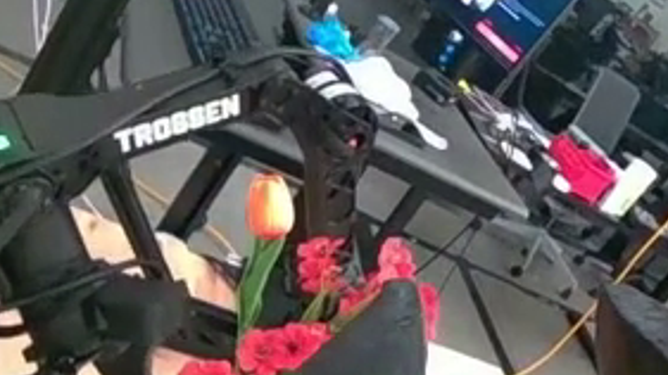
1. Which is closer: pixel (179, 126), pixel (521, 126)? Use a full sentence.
When pixel (179, 126) and pixel (521, 126) are compared by distance to the camera, the closer is pixel (179, 126).
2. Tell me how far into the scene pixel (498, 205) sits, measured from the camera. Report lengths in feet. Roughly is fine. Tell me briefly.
The camera depth at pixel (498, 205) is 5 ft.
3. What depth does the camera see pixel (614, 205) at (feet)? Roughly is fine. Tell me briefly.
Pixel (614, 205) has a depth from the camera of 9 ft.
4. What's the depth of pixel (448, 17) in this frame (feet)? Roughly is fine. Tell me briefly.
Pixel (448, 17) lies at roughly 5 ft from the camera.
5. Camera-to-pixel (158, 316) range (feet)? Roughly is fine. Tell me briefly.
The camera sees pixel (158, 316) at a depth of 2 ft.
